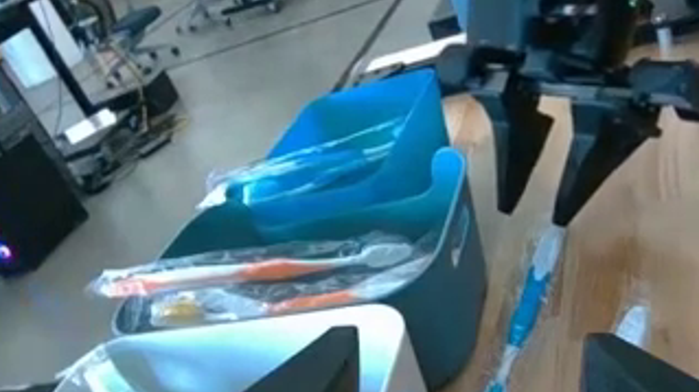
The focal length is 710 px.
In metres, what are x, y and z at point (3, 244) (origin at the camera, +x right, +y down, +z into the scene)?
(-1.530, 0.221, 3.271)

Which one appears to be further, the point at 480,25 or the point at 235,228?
the point at 235,228

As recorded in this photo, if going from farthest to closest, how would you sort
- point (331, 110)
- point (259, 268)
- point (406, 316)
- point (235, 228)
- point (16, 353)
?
point (16, 353), point (331, 110), point (235, 228), point (259, 268), point (406, 316)

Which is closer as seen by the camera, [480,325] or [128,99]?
[480,325]

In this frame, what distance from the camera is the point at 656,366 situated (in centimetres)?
8.6

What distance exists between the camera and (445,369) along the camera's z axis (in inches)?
14.36

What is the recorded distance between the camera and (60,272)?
3.141m

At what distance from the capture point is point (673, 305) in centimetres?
34.9

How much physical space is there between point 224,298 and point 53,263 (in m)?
3.085

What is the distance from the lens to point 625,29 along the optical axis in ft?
1.330

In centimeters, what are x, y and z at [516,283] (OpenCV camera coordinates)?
(10.1, 5.3, 42.0)

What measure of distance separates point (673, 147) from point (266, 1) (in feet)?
18.450

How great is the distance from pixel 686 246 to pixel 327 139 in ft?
1.114

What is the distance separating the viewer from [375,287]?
0.347 m

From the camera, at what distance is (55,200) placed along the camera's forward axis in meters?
3.546

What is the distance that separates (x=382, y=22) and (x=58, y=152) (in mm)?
1974

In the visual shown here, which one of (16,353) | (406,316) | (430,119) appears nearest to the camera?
(406,316)

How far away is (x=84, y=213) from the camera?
12.005 ft

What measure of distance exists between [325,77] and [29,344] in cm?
205.9

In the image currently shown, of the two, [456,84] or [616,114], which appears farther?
[456,84]

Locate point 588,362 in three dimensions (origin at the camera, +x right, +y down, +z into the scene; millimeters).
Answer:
(34, 24, 97)

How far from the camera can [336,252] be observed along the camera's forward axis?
0.448 meters

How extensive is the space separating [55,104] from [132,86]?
0.492 metres
